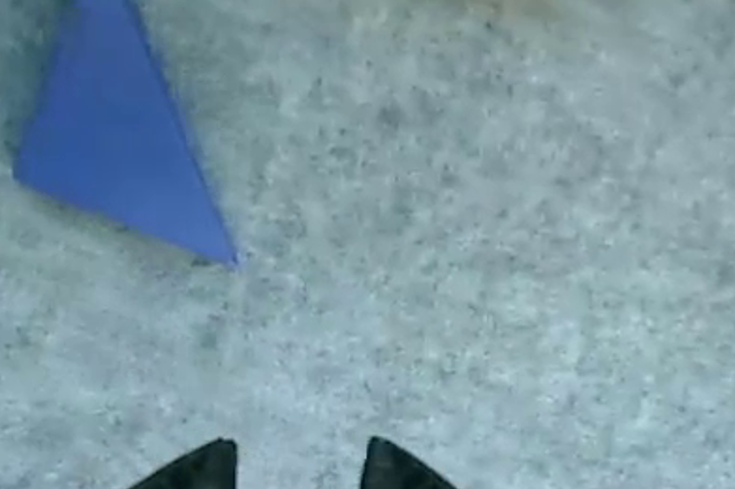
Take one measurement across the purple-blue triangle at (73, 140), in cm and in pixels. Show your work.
Real span: about 3.4 cm
Edges: (15, 165), (174, 100)
Span in the image = sqrt((174 - 15)^2 + (165 - 100)^2) = 172 px
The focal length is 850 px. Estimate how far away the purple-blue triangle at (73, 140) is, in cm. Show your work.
Distance from the camera = focal length * real span / span in the image = 850 * 3.4 / 172 = 16.8 cm
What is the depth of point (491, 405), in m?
0.20
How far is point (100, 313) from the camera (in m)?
0.18
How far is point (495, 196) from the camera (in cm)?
19.0
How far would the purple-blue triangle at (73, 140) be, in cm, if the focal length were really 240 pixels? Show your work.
Distance from the camera = focal length * real span / span in the image = 240 * 3.4 / 172 = 4.7 cm
